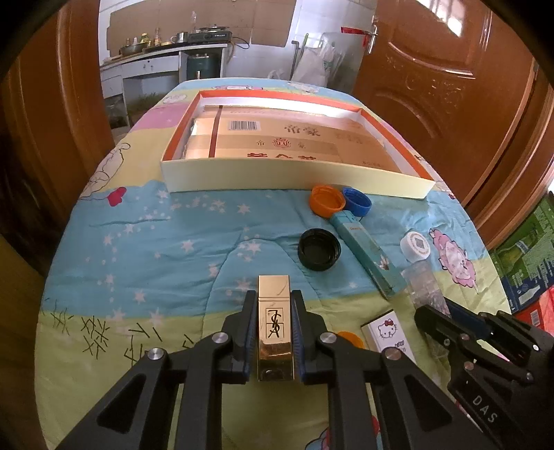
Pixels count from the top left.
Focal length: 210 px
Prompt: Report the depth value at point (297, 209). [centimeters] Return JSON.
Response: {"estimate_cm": 17.8}

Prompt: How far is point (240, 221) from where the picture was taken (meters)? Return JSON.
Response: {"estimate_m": 0.161}

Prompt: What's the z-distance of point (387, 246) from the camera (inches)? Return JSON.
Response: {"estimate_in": 6.7}

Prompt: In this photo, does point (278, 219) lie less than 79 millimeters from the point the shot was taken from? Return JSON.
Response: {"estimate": false}

